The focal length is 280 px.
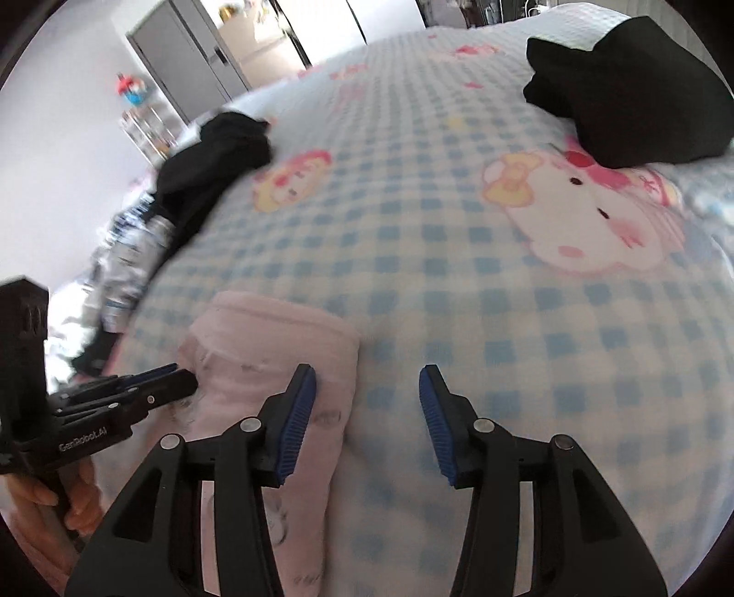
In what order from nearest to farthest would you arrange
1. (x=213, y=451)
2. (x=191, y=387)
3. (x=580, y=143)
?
(x=213, y=451)
(x=191, y=387)
(x=580, y=143)

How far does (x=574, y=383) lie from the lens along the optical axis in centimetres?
9.8

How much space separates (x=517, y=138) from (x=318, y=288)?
0.239m

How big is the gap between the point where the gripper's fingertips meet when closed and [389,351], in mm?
23

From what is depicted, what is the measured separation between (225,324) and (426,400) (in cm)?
10.6

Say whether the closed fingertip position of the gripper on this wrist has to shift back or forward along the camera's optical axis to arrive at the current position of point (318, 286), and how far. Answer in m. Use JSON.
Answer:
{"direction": "forward", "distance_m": 0.056}

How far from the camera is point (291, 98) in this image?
2.082 ft

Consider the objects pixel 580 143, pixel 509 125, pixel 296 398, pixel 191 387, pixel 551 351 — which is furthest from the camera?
pixel 509 125

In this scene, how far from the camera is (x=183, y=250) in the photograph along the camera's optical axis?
31.7cm

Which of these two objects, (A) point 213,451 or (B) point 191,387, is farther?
(B) point 191,387

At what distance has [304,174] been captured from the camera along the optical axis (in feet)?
1.002

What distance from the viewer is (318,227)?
0.754 feet

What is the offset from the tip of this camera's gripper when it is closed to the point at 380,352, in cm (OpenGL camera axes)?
(0.7, 0.8, -1.9)

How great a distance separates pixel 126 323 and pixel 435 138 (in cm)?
43.3

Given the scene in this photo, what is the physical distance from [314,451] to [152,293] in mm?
289

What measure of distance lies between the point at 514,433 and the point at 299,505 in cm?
10.2

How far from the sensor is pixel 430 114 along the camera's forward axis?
0.293m

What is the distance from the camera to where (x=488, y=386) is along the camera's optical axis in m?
0.118

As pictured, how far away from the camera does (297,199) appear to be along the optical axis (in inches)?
11.04

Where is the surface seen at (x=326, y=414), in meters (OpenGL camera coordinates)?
(-0.017, -0.052, -0.117)

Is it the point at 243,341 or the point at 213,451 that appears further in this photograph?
the point at 243,341

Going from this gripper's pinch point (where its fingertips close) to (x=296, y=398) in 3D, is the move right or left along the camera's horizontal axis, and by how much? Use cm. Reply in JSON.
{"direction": "left", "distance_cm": 2.4}

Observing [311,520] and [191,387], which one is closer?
[311,520]

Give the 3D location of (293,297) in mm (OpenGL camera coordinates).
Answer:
(-48, 1, -188)

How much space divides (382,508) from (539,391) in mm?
90

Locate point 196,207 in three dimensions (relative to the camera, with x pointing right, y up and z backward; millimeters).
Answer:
(-239, 130, -335)

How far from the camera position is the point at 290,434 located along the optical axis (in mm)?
76
